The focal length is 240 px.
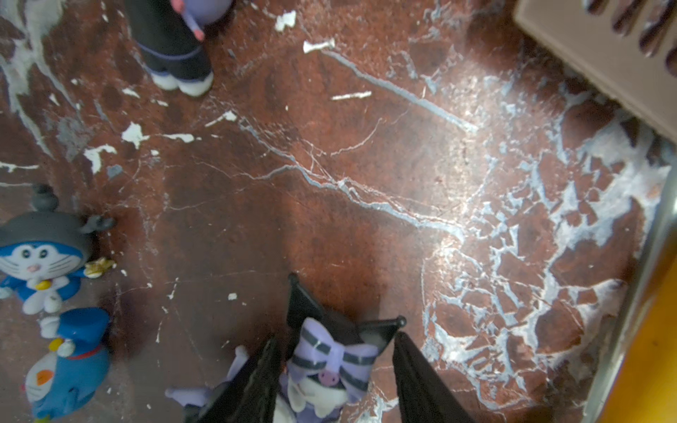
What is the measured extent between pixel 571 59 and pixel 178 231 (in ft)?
0.531

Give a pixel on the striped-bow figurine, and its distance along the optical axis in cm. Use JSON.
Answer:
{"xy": [330, 369], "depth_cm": 8.4}

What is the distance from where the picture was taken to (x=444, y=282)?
10.9cm

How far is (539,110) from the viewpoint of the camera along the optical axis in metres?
0.089

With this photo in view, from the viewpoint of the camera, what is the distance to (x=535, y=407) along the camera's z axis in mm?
120

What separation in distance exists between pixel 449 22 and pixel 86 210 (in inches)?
7.06

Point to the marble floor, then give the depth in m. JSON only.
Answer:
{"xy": [366, 165], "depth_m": 0.100}

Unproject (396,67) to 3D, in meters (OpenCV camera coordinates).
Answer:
(0.022, -0.051, 0.090)

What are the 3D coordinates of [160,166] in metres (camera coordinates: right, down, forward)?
(-0.081, -0.019, 0.108)

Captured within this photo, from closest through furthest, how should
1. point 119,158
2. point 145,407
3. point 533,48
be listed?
point 533,48 → point 119,158 → point 145,407

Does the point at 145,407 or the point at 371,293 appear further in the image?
the point at 145,407

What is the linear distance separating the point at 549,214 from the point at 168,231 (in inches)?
6.73

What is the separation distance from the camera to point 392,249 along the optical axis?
0.107 meters

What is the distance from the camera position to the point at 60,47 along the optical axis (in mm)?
100

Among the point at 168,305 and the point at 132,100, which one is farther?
the point at 168,305

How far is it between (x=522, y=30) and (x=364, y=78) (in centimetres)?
5.7

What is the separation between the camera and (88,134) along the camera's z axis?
0.108m

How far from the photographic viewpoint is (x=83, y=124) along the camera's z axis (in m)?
0.107

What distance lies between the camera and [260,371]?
0.072 meters
